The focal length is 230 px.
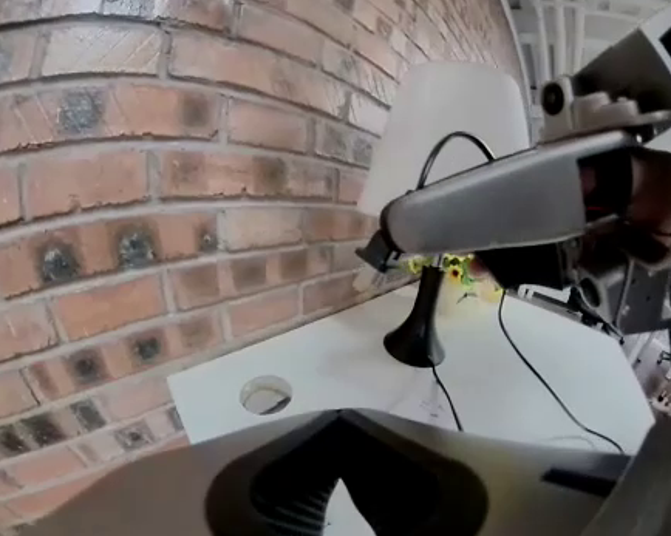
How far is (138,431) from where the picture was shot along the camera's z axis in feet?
0.650

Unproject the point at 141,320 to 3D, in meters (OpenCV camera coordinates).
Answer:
(-0.203, 0.050, 0.197)

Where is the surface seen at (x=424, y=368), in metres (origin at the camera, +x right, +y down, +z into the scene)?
(0.122, 0.134, 0.287)

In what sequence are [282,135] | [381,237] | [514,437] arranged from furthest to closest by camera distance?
[282,135] > [514,437] > [381,237]

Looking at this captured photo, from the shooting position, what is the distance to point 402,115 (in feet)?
0.697

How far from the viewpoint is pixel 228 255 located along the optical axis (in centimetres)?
25.6

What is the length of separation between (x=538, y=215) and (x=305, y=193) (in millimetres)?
284

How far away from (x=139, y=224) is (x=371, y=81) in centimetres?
39.0

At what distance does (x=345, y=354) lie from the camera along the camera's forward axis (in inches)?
12.18

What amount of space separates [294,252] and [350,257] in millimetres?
124

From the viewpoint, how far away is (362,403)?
0.225 meters

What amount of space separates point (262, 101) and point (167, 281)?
224 mm

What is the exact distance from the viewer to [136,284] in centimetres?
18.9

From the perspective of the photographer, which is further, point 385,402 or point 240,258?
point 240,258

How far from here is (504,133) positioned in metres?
0.179

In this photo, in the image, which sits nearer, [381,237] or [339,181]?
[381,237]

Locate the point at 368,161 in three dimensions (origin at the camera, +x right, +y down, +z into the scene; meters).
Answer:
(0.056, -0.182, 0.384)

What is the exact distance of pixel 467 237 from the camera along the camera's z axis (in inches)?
3.13

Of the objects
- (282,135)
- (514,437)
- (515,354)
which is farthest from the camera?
(515,354)

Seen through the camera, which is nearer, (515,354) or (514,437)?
(514,437)

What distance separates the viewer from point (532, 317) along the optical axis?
47.1 cm

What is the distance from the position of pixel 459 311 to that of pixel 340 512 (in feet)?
1.500

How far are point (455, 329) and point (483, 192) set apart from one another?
1.291 feet
